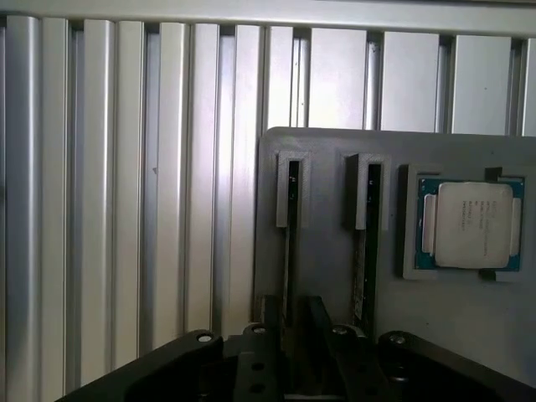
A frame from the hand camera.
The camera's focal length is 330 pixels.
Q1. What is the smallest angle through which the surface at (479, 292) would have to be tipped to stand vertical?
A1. approx. 90°

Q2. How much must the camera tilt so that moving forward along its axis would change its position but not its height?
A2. approx. 89°

